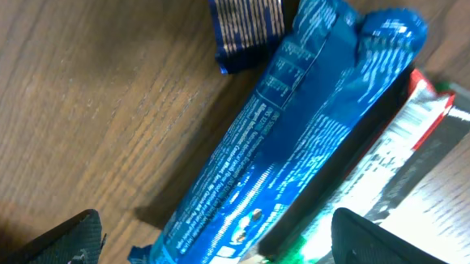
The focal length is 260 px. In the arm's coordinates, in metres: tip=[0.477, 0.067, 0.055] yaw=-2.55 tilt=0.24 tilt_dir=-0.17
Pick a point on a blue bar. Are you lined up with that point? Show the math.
Blue bar: at (296, 151)
Where the gripper would land: (223, 192)
Offset right in the picture: about 0.031 m
Offset up in the picture: about 0.023 m
Picture right, in the arm's axes = (cos(yaw), sin(yaw)) = (cos(-2.55), sin(-2.55)) = (-0.830, -0.558)
Picture up, in the arm's axes = (-sin(yaw), cos(yaw)) = (0.558, -0.830)
Move = offset right * picture right + offset up * picture up = 0.031 * (-0.830, -0.558) + 0.023 * (0.558, -0.830) = (-0.013, -0.036) m
Goal = tip + move = (0.477, 0.067) + (-0.013, -0.036) = (0.464, 0.031) m
Distance to move = sqrt((-0.013)^2 + (-0.036)^2) = 0.038 m
Lined up (within 0.02 m)? 0.038 >= 0.02, so no
